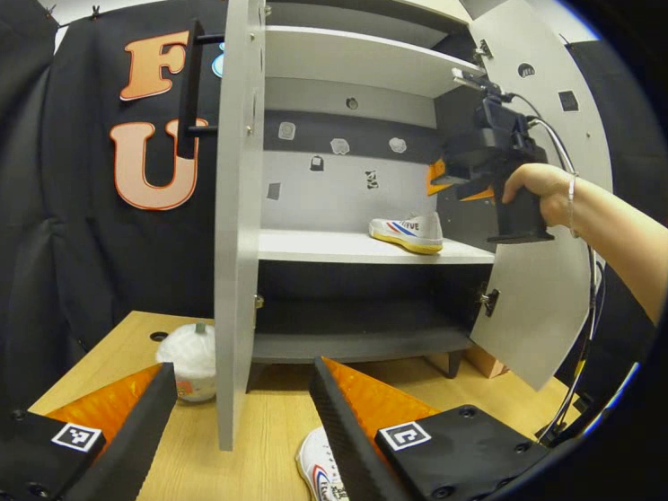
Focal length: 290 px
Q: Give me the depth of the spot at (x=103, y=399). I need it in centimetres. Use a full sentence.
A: Along the camera's viewing axis, the spot at (x=103, y=399) is 7.5 cm out.
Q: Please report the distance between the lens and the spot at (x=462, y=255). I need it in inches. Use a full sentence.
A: Seen from the camera, the spot at (x=462, y=255) lies at a depth of 19.1 in.
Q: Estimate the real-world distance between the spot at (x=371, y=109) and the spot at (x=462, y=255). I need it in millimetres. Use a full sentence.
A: The vector from the spot at (x=371, y=109) to the spot at (x=462, y=255) has a length of 488 mm.
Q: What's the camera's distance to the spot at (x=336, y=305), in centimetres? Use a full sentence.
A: Relative to the camera, the spot at (x=336, y=305) sits at a depth of 65.4 cm.
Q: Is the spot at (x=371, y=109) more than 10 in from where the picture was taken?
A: Yep
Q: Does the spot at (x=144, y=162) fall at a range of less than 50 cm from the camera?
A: Nope
